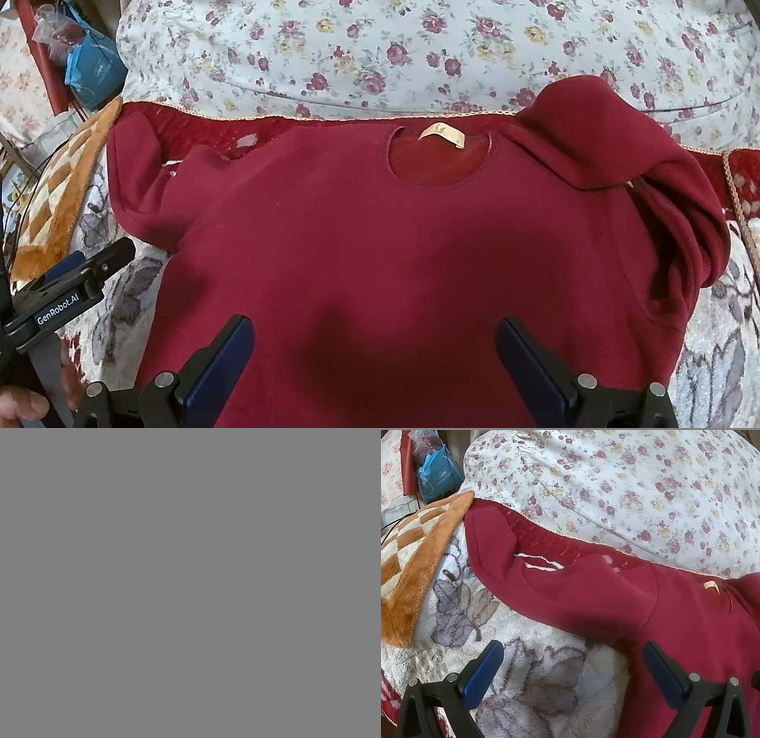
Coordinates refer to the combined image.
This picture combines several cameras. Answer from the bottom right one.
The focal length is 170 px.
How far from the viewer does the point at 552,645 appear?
0.170 m

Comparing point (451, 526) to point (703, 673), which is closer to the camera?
point (703, 673)

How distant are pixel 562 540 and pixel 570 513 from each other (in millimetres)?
70

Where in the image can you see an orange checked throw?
(402, 574)

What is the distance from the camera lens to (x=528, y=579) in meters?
0.265

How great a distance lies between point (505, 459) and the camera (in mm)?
371

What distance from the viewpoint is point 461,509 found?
27.4 centimetres

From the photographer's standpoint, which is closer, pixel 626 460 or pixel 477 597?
pixel 477 597

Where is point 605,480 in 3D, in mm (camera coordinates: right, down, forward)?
(82, -250, 334)

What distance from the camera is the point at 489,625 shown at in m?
0.204

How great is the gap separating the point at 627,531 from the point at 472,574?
1.084 feet

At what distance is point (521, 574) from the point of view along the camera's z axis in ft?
0.882

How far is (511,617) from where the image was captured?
8.50 inches

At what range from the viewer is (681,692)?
0.052m

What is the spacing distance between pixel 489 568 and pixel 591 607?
0.175m

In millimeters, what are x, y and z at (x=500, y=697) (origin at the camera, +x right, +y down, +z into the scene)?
(-73, 115, 128)

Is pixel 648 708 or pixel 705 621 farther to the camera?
pixel 705 621

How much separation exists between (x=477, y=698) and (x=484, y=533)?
0.944 ft
